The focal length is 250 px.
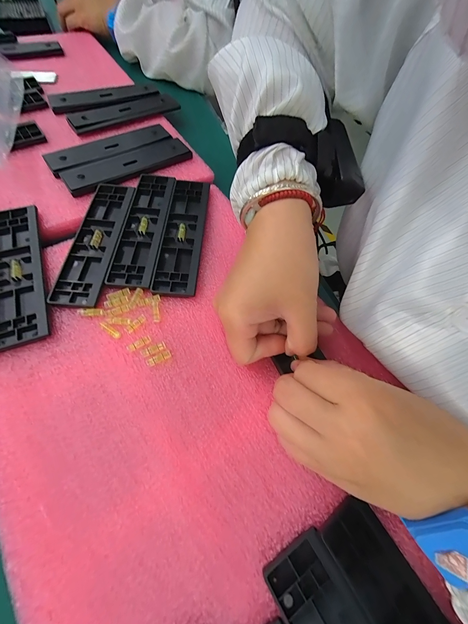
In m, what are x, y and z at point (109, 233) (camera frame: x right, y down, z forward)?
(-0.132, -0.083, 0.266)

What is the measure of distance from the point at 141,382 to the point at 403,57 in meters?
0.31

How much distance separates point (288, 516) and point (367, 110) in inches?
12.45

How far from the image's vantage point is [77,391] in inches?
7.79

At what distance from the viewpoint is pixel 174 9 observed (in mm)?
410

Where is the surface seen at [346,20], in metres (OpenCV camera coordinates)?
(0.077, -0.199, 0.172)

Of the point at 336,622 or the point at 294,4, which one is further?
the point at 294,4

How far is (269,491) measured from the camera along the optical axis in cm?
17.7

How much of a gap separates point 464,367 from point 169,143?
0.39 m

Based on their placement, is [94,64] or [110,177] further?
[94,64]

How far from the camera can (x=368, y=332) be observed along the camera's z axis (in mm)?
192

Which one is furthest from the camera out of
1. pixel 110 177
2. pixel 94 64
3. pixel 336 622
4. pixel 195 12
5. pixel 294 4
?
pixel 94 64

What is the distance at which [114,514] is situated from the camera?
0.17m

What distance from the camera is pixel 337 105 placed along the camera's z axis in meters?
0.24

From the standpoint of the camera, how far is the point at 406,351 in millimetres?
172

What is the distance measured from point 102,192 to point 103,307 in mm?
151

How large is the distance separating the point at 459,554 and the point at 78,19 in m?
0.89

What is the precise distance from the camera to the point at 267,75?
0.18 metres

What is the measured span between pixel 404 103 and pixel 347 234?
0.12m

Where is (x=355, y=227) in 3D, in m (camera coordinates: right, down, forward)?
(0.125, -0.087, 0.258)

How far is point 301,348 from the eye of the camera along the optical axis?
7.36 inches

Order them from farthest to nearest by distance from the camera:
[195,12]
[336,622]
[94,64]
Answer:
[94,64] → [195,12] → [336,622]

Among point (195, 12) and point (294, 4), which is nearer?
point (294, 4)
